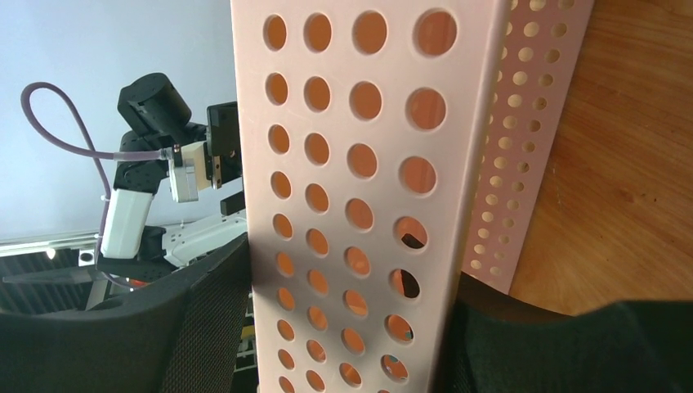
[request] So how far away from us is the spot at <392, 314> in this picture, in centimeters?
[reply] Its depth is about 9.3 centimeters.
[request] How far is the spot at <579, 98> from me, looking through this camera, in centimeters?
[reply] Maybe 22.0 centimeters.
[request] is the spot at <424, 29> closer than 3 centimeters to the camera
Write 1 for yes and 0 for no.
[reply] 0
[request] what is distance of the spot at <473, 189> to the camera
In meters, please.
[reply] Close to 0.073 meters.
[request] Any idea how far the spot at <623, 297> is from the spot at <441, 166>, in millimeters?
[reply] Roughly 207 millimeters in a straight line.
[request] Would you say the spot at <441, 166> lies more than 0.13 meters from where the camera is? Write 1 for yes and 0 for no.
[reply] 0
